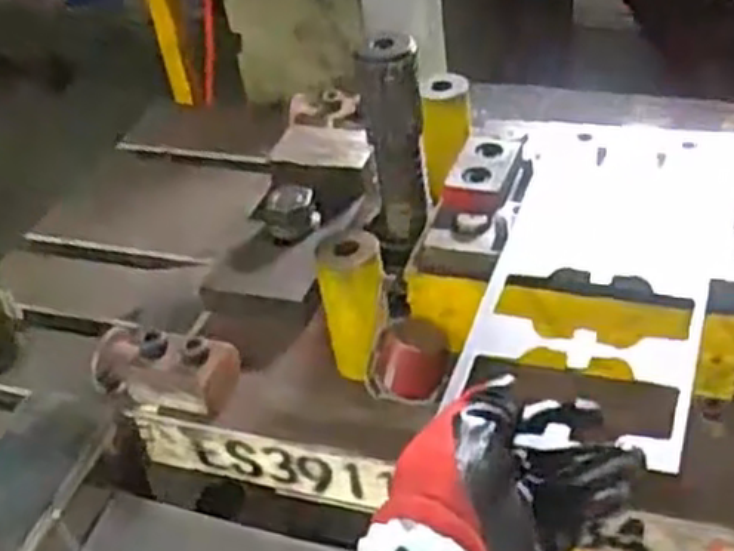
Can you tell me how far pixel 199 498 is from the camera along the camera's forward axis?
77.1 cm

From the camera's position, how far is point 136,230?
1134mm

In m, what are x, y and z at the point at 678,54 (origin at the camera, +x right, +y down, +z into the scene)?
(0.785, -0.558, 2.488)

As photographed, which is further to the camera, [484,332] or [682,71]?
[682,71]

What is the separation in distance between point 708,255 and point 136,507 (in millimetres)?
395

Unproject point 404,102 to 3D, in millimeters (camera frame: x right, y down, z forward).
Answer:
(24, -111, 639)

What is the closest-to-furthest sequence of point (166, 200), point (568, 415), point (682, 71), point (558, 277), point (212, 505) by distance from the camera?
point (568, 415) < point (558, 277) < point (212, 505) < point (166, 200) < point (682, 71)

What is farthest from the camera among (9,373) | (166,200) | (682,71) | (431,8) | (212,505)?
(682,71)

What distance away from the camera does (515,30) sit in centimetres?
229.2

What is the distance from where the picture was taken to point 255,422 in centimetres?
64.6

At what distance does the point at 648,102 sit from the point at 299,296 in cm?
102.5

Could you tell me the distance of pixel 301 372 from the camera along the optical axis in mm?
655

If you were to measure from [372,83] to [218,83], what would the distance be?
847 mm

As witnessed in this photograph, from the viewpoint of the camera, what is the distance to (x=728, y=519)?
0.556 m

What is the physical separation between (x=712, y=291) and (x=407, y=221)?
21.1 cm

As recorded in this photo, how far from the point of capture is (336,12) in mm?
1111

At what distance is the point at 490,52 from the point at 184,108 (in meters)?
1.032

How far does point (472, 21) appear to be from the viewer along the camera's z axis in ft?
7.212

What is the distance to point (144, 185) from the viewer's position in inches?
45.61

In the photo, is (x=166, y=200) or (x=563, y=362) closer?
(x=563, y=362)

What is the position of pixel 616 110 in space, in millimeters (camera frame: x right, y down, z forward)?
(393, -260, 1558)

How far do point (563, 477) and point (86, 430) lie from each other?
1.109 ft

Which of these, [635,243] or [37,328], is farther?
[37,328]
